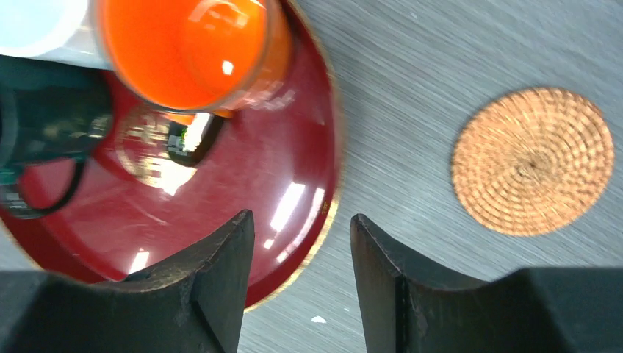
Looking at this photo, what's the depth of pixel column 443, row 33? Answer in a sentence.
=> The distance between the lens and pixel column 443, row 33 is 21.8 centimetres.
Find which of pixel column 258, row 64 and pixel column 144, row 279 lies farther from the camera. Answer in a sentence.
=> Between pixel column 258, row 64 and pixel column 144, row 279, the greater distance from the camera belongs to pixel column 258, row 64.
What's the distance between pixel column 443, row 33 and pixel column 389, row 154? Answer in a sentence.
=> The vector from pixel column 443, row 33 to pixel column 389, row 154 has a length of 9.1 centimetres.
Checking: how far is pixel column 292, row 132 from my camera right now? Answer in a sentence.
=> The distance from the camera to pixel column 292, row 132 comes out to 24.4 centimetres.
